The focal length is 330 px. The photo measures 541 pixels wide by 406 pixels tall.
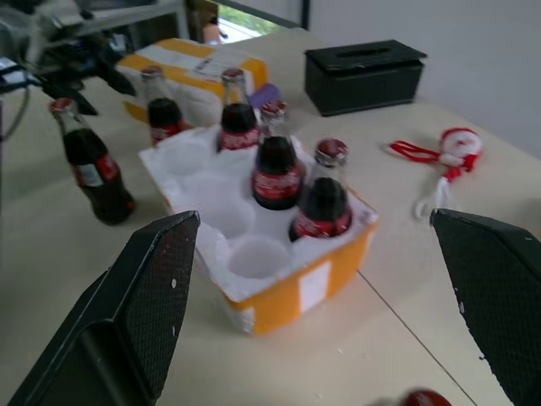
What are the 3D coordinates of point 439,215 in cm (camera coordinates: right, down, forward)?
(5.1, 0.4, 9.8)

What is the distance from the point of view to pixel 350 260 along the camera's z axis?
338mm

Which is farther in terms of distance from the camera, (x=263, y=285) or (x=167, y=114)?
(x=167, y=114)

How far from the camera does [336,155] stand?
0.271 meters

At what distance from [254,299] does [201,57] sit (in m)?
0.514

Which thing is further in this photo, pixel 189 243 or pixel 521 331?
pixel 189 243

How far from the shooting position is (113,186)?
16.60 inches

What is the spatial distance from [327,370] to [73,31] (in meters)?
0.475

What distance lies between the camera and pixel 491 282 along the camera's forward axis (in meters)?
0.075

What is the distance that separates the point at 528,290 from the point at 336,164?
216mm

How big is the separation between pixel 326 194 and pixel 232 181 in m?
0.126

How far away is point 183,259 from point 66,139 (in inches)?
14.35

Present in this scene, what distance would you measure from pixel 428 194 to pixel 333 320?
25.0 cm

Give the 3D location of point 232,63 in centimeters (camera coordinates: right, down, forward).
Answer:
(-6.3, -25.1, 60.9)

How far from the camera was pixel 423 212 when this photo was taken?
1.494ft

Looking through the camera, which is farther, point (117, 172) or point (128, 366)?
point (117, 172)

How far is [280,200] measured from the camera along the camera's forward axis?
373 mm

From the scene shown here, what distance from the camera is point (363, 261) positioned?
1.327ft

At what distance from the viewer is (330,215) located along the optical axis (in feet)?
1.008

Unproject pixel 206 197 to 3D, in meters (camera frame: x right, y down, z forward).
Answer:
(-0.066, -0.004, 0.371)

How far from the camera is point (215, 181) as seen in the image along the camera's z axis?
38.1cm

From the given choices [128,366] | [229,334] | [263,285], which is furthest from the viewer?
[229,334]

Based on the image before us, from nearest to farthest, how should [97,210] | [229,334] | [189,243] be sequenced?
[189,243] → [229,334] → [97,210]
